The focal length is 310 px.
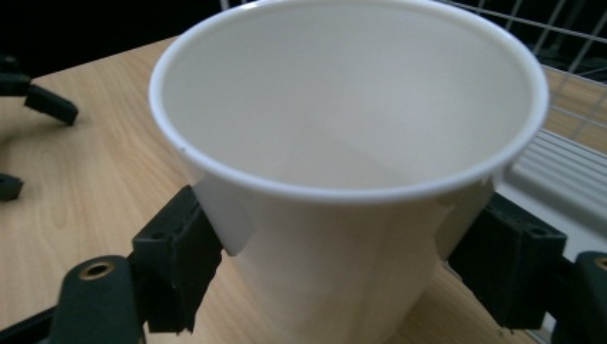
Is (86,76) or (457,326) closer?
(457,326)

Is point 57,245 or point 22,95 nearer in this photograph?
point 57,245

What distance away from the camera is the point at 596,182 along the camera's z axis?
0.663 feet

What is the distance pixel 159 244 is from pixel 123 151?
0.814 ft

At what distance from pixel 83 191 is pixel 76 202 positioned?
11 mm

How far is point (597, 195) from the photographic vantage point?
194 millimetres

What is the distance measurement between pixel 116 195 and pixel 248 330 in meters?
0.149

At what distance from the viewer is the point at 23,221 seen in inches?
8.74

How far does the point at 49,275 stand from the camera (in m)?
0.191

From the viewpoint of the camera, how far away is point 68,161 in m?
0.267

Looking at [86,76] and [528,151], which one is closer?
[528,151]

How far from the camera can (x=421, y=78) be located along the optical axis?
7.5cm

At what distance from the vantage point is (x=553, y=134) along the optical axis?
237 millimetres

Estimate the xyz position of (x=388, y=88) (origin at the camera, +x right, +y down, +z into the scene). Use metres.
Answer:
(0.022, -0.022, 0.082)

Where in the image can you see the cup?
(344, 178)

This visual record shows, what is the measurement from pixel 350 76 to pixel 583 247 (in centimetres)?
18.3

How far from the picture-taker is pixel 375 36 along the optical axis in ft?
0.247

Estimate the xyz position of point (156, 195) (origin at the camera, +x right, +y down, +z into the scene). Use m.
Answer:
(-0.110, 0.018, 0.233)
